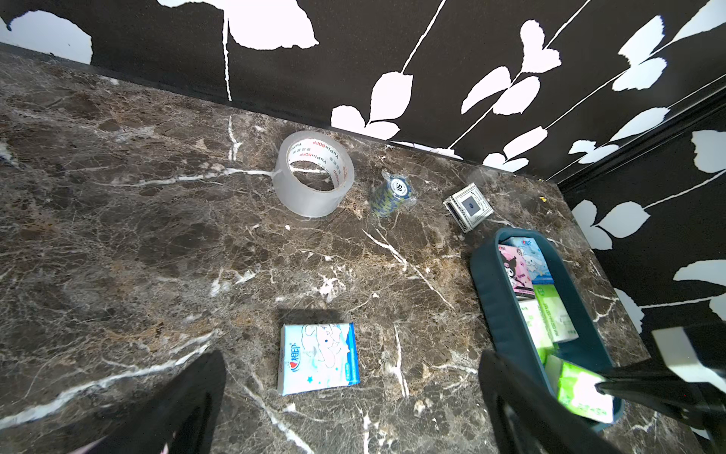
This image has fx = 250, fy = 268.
**Question:** Estimate depth: the spot at (x=235, y=109). Tell me briefly.
**Answer:** About 35.6 cm.

**Question:** quick q: the spot at (x=376, y=188) farther from cam than the spot at (x=75, y=427)? Yes or no?
**Answer:** Yes

**Question:** Quick one: depth of the spot at (x=304, y=421)? Tell me briefly.
**Answer:** Looks like 23.5 cm.

**Question:** Which is farther away in this picture, the spot at (x=354, y=230) or the spot at (x=340, y=367)? Answer in a sentence.
**Answer:** The spot at (x=354, y=230) lies farther out.

